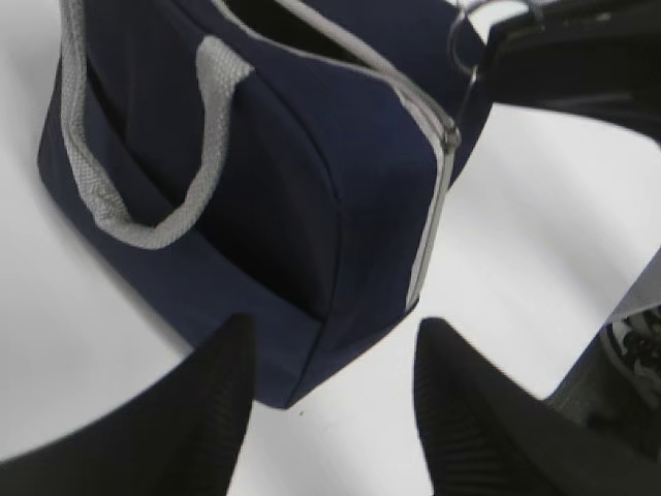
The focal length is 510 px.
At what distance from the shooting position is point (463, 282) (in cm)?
44.9

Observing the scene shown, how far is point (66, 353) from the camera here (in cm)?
31.2

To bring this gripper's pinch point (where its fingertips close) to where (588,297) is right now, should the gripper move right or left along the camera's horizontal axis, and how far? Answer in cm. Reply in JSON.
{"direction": "right", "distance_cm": 24.2}

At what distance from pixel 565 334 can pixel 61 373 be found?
0.403 meters

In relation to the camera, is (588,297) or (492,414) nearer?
(492,414)

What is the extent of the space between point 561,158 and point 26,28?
20.18 inches

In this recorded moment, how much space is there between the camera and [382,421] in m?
0.364

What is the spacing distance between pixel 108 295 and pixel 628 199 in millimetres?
527

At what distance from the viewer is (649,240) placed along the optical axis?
0.544m

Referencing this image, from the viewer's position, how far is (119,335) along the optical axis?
324 mm

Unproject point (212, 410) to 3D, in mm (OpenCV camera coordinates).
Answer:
(-19, 28, 81)

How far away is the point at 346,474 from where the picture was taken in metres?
0.342

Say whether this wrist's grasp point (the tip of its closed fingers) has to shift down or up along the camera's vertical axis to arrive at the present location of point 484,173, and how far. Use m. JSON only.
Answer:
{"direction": "up", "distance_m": 0.090}

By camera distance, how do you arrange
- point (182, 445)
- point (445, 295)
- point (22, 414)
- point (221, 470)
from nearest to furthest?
1. point (182, 445)
2. point (221, 470)
3. point (22, 414)
4. point (445, 295)

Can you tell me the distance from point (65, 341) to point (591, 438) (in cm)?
31.6

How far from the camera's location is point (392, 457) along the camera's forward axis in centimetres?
35.6

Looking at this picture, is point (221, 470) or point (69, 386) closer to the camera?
point (221, 470)

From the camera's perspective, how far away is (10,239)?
32.6cm

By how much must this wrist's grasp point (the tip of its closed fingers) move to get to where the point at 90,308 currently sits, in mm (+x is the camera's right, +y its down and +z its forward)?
(-155, 17, 204)

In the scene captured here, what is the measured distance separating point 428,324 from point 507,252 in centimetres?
39.3

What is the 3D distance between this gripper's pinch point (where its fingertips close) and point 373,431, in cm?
26.4

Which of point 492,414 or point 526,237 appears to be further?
point 526,237

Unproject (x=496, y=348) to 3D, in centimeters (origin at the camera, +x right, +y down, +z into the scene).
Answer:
(14.0, 9.9, 43.2)

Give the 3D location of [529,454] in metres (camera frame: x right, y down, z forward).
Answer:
(0.026, 0.029, 0.066)

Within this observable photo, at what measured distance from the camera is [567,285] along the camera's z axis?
0.485 meters

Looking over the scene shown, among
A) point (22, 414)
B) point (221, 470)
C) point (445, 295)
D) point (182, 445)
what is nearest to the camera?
point (182, 445)

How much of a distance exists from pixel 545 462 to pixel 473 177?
1.513ft
